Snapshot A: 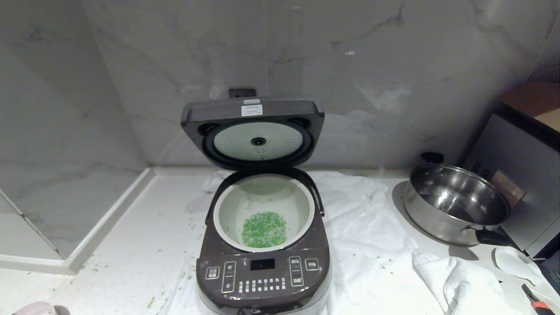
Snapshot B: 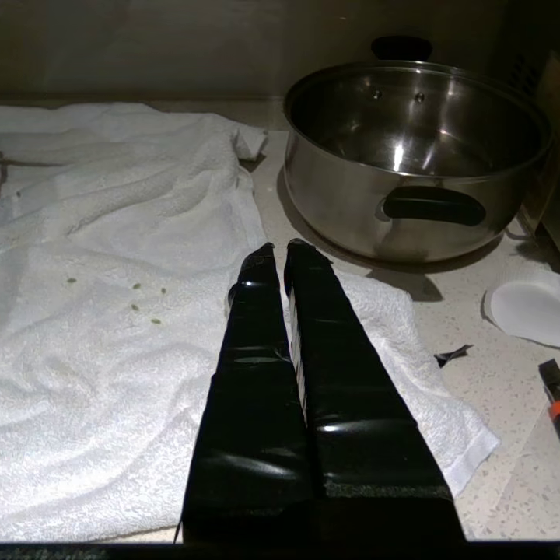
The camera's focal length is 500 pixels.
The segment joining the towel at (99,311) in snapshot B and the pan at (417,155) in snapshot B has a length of 15.7 inches.
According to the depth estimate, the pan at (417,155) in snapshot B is 23.0 inches from the camera.
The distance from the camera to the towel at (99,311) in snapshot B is 17.1 inches.
